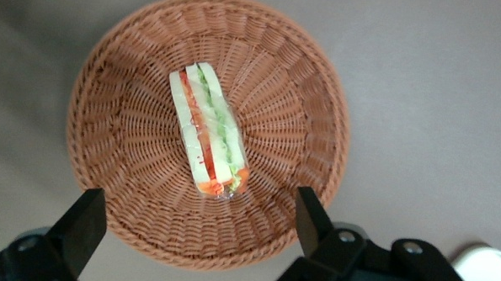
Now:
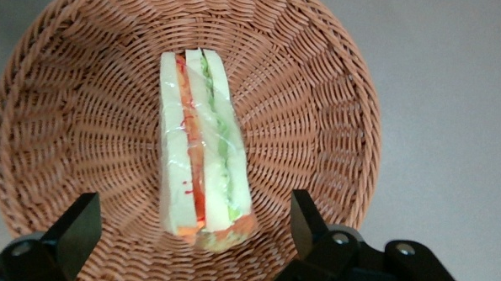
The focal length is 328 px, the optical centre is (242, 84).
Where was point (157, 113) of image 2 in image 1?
[176, 117]
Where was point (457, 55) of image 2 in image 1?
[400, 14]
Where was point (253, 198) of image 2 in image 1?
[264, 163]
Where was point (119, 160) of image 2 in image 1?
[160, 157]
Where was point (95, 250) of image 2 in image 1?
[159, 223]
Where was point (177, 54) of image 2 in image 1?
[180, 71]
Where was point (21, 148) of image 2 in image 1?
[92, 163]
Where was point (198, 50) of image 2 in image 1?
[194, 64]
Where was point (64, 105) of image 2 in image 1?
[112, 127]
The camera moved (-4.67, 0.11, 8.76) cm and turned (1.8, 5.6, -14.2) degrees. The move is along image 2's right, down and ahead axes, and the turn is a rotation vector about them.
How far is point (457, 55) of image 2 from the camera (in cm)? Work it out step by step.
Match in image 1: (400, 14)
Lens distortion: small
Without the rotation = (400, 14) rotated by (-1.8, -5.6, 14.2) degrees = (372, 62)
Parallax in x = 372 - 457 = -85 px
Pixels from centre = 372 - 242 = 130 px
Depth = (focal length * move right - pixels from centre * move ahead) / parallax = (328 * (-4.67) - 130 * 8.76) / (-85) = (-1531.76 - 1138.8) / (-85) = -2670.56 / (-85) = 31.4 cm
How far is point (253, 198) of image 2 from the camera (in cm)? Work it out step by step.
Match in image 1: (264, 163)
Lens distortion: small
Without the rotation = (264, 163) rotated by (-1.8, -5.6, 14.2) degrees = (211, 173)
Parallax in x = 211 - 253 = -42 px
Pixels from centre = 211 - 242 = -31 px
Depth = (focal length * move right - pixels from centre * move ahead) / parallax = (328 * (-4.67) - (-31) * 8.76) / (-42) = (-1531.76 - (-271.56)) / (-42) = -1260.2 / (-42) = 30.0 cm
